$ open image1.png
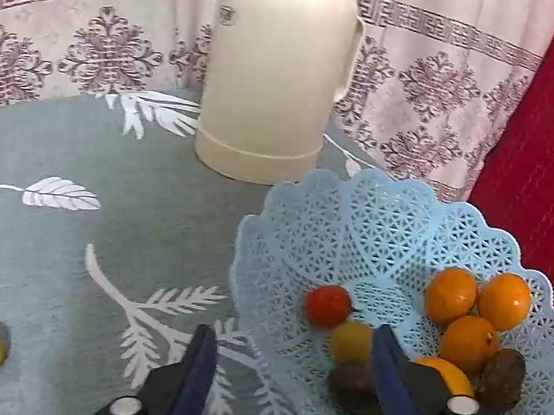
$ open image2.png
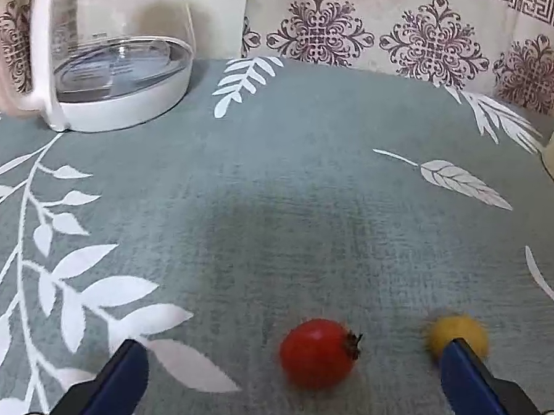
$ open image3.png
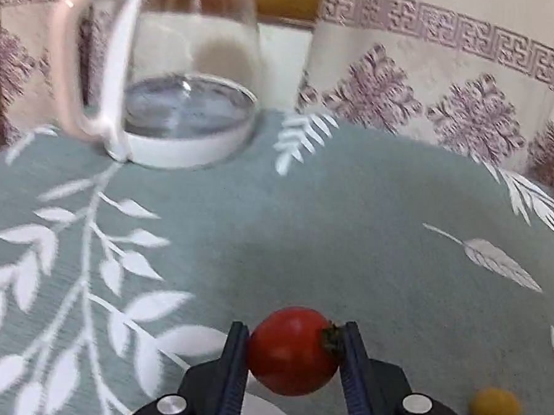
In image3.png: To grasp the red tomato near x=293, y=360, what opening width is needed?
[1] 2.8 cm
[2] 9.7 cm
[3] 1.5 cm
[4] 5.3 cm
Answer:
1
